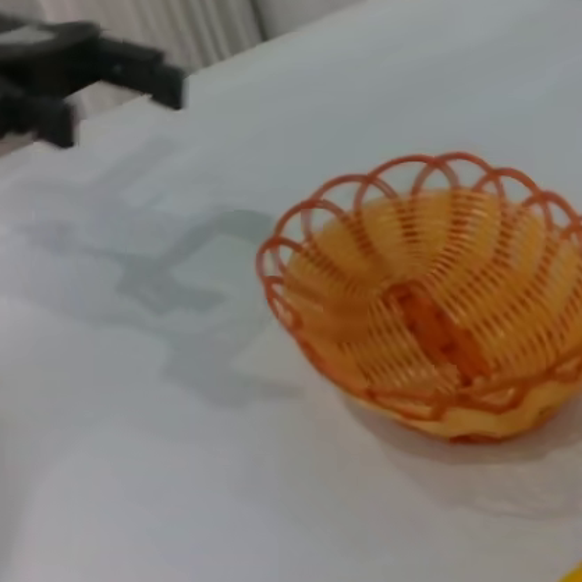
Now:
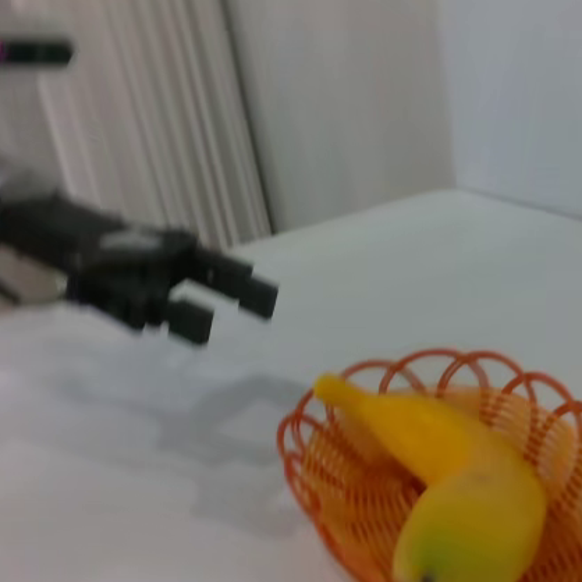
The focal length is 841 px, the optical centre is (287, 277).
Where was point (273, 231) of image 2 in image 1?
[261, 40]
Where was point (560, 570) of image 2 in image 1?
[529, 353]
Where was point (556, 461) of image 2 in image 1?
[525, 251]
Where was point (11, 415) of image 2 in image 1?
[8, 262]
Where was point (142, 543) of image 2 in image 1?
[142, 369]
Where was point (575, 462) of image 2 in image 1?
[543, 251]
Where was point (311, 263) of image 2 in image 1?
[289, 74]
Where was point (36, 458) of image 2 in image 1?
[36, 301]
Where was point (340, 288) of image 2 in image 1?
[319, 98]
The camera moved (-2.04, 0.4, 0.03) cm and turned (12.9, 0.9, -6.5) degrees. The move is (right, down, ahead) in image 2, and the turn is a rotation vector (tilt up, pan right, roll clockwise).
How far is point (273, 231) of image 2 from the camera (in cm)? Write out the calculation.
Match in image 1: (261, 40)
Lens distortion: small
With the camera's turn undone = (261, 40) rotated by (-12.9, -0.9, 6.5) degrees = (264, 233)
Disparity in x = 264 − 273 = -9 px, too small to triangulate
Depth by eye ≈ 189.0 cm
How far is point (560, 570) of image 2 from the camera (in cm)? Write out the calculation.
Match in image 1: (529, 353)
Lens distortion: small
With the camera's turn undone = (529, 353) rotated by (-12.9, -0.9, 6.5) degrees = (505, 578)
Disparity in x = 505 − 560 = -55 px
Pixels from centre = 505 − 287 = 218 px
Depth = (focal length × move right − pixels from centre × move ahead) ÷ disparity = (841 × (-2.04) − 218 × 0.03) ÷ (-55) = (-1715.64 − 6.54) ÷ (-55) = -1722.18 ÷ (-55) = 31.3 cm
